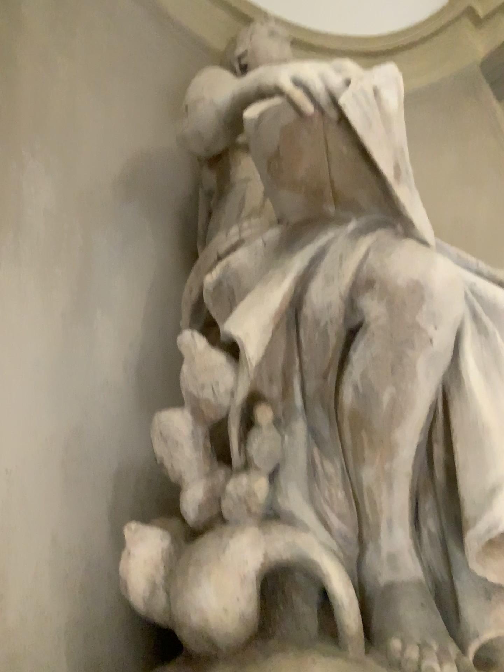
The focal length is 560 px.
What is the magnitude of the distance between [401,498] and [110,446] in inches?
38.9

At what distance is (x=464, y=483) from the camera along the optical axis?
51.7 inches

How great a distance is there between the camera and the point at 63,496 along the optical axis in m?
1.69

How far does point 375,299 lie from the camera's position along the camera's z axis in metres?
1.39

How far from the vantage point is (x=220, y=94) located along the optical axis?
6.76 ft

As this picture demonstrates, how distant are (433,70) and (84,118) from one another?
9.32ft

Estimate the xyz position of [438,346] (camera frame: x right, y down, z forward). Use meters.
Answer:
(0.45, 0.03, 1.37)

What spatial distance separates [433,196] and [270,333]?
260 centimetres

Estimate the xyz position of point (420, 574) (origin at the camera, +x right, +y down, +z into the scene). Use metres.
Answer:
(0.45, 0.65, 1.52)

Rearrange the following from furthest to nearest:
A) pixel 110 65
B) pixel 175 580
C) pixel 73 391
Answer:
1. pixel 110 65
2. pixel 73 391
3. pixel 175 580

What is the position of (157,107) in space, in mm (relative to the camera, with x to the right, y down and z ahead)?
(-512, -1214, 3020)

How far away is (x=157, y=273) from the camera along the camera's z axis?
2.48 m

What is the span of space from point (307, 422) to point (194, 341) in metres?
0.38

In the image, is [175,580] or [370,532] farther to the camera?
[370,532]

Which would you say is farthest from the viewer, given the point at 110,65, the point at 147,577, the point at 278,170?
the point at 110,65

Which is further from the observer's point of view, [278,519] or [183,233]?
[183,233]

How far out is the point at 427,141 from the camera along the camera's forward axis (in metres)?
3.84

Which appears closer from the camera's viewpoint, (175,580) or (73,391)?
(175,580)

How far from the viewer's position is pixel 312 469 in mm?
1586

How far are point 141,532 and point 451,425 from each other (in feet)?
2.84

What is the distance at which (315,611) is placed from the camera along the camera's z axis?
143 centimetres

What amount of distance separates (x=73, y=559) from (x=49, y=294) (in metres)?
0.84

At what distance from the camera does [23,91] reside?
2.00 meters
